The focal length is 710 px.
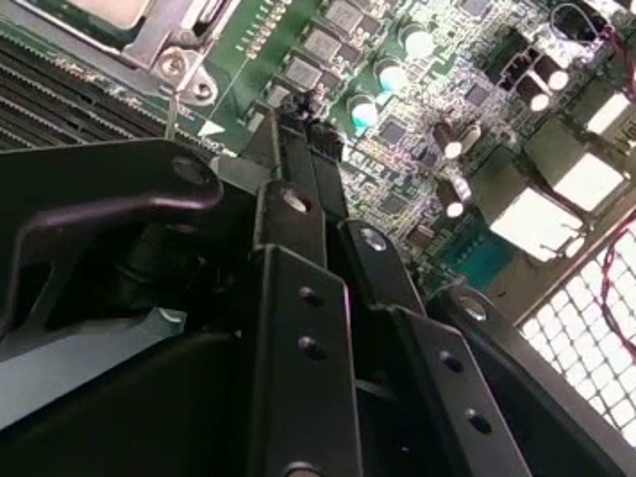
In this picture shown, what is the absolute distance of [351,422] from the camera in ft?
0.252

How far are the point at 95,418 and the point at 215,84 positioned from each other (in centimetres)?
15.9

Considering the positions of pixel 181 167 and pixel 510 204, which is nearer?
pixel 181 167

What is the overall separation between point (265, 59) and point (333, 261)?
0.107m

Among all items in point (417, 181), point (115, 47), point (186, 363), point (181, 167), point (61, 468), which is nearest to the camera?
point (61, 468)

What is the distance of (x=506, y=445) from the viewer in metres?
0.087

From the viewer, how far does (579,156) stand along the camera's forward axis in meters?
0.208

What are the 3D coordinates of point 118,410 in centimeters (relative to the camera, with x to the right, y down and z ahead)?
(-2.1, 1.8, 7.2)

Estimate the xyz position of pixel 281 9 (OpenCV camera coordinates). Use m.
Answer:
(-0.011, -0.067, 0.203)

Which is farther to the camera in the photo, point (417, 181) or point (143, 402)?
point (417, 181)

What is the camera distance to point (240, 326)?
9.2 centimetres

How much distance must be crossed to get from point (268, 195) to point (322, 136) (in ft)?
0.128

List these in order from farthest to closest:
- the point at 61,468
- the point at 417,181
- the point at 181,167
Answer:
the point at 417,181, the point at 181,167, the point at 61,468

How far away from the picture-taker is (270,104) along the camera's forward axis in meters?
0.211

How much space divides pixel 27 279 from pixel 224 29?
134 millimetres

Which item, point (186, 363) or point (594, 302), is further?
point (594, 302)

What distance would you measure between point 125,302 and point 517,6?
0.510 feet

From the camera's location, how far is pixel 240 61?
21.1 centimetres

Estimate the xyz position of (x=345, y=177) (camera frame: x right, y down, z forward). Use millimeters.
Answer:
(9, -20, 236)

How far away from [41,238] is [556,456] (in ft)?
0.249

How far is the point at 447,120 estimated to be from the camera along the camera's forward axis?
0.228 metres

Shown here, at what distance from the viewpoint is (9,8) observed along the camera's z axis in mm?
195

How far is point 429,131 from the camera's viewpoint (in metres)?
0.229
